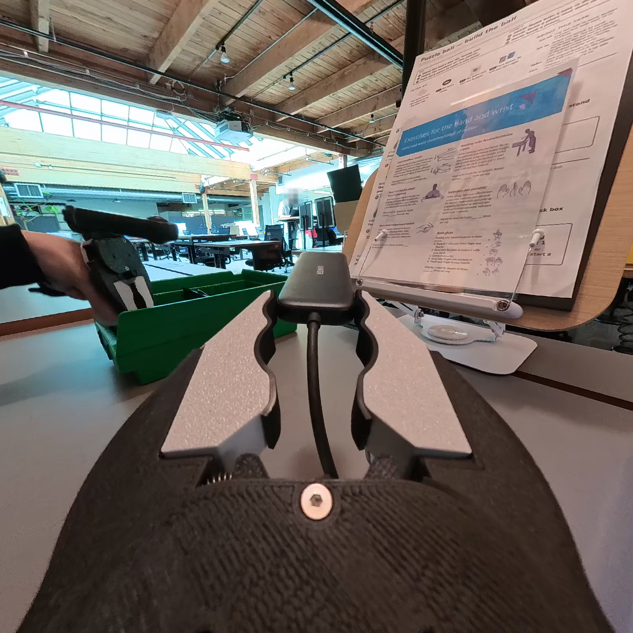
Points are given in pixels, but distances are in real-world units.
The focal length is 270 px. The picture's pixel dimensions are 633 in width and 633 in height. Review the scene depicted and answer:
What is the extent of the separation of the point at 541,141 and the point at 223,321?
46.0cm

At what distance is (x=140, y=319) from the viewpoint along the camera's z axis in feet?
1.045

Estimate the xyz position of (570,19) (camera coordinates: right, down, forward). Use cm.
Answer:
(31.9, -37.3, 33.4)

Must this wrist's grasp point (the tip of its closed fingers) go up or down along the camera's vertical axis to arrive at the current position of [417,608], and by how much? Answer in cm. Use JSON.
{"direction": "down", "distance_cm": 5.7}

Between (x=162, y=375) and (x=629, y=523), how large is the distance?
0.455 meters

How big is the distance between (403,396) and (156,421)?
0.216 feet

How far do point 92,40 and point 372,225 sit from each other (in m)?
5.749

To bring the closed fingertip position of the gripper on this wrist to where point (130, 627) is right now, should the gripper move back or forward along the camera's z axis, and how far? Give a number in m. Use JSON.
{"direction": "back", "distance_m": 0.116}

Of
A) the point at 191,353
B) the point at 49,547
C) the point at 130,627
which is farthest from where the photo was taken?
the point at 49,547

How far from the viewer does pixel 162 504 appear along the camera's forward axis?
5.2cm

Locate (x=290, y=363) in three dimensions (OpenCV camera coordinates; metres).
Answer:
(-0.039, 0.070, 0.393)

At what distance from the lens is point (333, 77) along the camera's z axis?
4.644 m

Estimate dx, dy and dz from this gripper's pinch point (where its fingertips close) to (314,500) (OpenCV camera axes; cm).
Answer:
(0.0, 5.1, -10.0)

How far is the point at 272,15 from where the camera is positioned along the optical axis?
10.905ft

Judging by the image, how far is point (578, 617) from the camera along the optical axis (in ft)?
0.132

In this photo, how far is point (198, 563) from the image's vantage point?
0.138 feet

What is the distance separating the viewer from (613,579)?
14.5cm

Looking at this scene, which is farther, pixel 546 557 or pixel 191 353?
pixel 191 353

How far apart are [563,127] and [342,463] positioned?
42.8cm

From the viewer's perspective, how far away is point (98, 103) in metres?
4.641

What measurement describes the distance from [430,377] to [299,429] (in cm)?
21.1

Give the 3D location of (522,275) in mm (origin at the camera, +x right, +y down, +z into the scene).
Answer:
(223, -44, 287)

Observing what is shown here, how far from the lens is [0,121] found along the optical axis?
439.6cm

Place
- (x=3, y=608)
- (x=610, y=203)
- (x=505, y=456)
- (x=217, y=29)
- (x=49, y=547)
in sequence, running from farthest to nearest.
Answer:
(x=217, y=29) > (x=610, y=203) > (x=49, y=547) > (x=3, y=608) > (x=505, y=456)

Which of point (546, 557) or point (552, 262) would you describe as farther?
point (552, 262)

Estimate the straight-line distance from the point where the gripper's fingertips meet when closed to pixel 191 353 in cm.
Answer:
8.0

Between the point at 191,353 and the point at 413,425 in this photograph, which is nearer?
the point at 413,425
